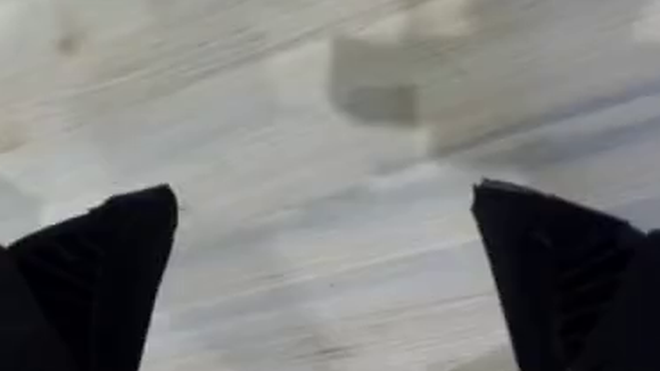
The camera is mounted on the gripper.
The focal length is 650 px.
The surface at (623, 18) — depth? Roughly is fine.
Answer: approximately 344 mm
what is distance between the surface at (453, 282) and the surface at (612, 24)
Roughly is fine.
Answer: approximately 176 mm
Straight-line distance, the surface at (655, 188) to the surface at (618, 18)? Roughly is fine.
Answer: approximately 97 mm
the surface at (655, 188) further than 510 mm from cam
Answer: no
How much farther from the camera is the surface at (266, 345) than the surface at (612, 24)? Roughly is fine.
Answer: approximately 110 mm
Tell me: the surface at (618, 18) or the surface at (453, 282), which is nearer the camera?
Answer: the surface at (618, 18)
